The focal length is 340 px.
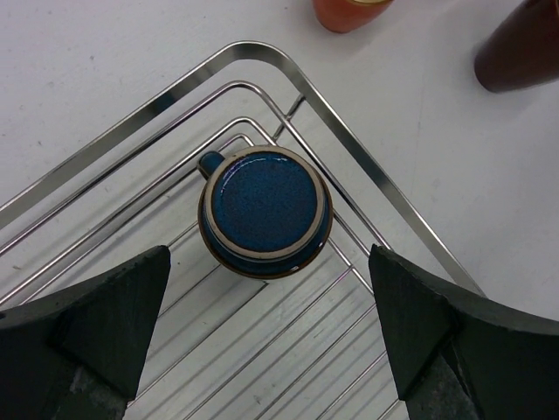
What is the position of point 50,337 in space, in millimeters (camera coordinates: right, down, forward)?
(-52, 27, 74)

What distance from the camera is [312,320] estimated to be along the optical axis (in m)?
0.248

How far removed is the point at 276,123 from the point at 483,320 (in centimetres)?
21.0

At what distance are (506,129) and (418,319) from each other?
0.856 feet

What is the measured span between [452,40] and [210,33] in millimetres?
197

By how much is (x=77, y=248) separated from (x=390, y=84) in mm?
261

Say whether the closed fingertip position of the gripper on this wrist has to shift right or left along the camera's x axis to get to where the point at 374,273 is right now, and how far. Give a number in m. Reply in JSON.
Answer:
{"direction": "right", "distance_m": 0.045}

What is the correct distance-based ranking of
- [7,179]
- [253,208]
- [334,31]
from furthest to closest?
[334,31]
[7,179]
[253,208]

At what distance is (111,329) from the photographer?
9.9 cm

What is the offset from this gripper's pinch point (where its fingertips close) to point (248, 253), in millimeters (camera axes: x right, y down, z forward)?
(-6, -8, -12)

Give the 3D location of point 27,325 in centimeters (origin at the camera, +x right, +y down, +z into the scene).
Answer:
(-5.3, 2.3, 6.9)

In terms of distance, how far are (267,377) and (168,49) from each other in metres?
0.246

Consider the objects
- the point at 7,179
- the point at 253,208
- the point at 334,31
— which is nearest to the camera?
the point at 253,208

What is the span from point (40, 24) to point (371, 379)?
0.345m

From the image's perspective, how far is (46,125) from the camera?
229mm

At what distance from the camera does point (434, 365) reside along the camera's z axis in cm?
8.5

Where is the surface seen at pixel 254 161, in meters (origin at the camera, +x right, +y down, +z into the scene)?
(-0.013, -0.022, 0.143)

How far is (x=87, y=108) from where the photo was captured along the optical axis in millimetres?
234

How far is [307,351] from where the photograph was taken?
0.807 ft

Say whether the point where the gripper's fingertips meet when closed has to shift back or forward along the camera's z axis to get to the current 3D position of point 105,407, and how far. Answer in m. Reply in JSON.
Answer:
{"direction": "back", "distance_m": 0.052}

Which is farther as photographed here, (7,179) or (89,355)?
(7,179)

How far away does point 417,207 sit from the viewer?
0.874ft

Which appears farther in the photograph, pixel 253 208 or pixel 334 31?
pixel 334 31

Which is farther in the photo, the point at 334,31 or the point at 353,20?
the point at 334,31

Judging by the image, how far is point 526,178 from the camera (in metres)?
0.284

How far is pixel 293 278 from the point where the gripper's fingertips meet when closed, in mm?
103

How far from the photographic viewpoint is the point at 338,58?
265mm
